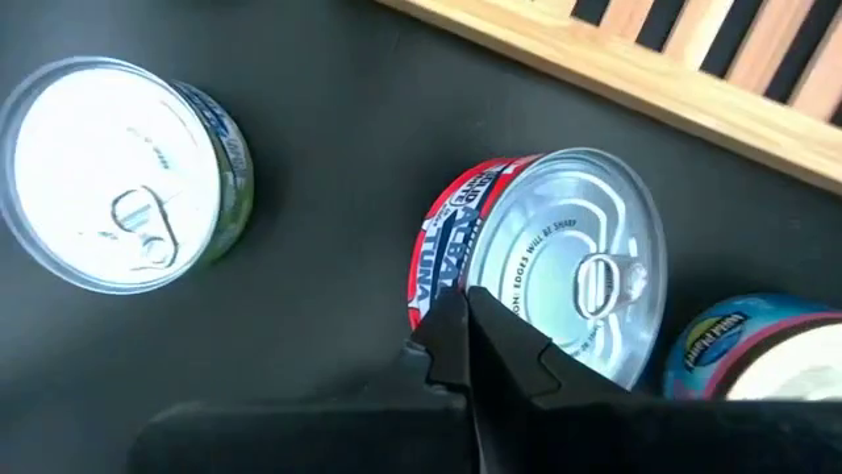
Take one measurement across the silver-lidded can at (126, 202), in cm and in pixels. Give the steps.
Physical size ≈ 8.5 cm
Edge pixels: (126, 63), (126, 292)
Apparent size = 292 - 63 = 229 px
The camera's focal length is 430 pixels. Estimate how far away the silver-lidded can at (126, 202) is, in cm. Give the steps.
Distance from the camera = focal length · physical size / apparent size = 430 · 8.5 / 229 = 16.0 cm
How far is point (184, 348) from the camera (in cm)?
20.9
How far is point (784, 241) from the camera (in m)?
0.183
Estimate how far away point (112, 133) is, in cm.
15.6
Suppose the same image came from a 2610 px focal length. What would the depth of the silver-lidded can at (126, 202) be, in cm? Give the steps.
Distance from the camera = focal length · physical size / apparent size = 2610 · 8.5 / 229 = 96.9 cm
